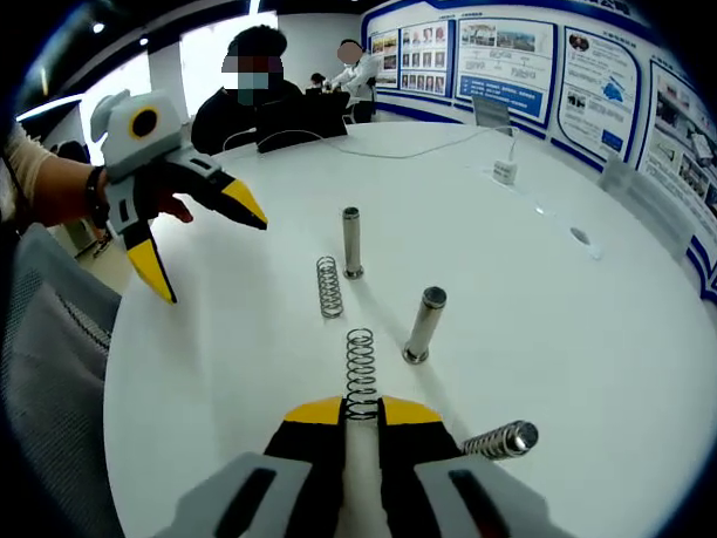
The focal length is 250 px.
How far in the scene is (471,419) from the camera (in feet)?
0.37

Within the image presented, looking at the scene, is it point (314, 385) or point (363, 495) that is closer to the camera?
point (363, 495)

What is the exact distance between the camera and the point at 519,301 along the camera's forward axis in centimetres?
17.5

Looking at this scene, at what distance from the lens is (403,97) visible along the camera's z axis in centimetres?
296.7

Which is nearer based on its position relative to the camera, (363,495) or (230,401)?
(363,495)

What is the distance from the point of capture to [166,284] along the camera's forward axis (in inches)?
4.67

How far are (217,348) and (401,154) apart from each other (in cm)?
44.4

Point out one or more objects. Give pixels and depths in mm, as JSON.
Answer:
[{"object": "spring", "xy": [361, 370], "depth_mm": 141}]

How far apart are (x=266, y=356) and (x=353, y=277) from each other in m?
0.09

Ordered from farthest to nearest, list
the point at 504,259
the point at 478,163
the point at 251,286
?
1. the point at 478,163
2. the point at 504,259
3. the point at 251,286

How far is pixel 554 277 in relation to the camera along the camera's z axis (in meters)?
0.20

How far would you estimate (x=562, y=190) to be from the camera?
0.39m

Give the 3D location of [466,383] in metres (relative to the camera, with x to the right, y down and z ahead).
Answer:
(0.067, 0.070, 0.130)

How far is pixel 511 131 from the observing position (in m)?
1.49

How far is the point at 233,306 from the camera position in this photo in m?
0.18

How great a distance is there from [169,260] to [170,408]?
7.09 inches

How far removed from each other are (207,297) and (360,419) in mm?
159

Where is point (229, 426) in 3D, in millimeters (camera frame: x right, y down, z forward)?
(-78, 92, 110)
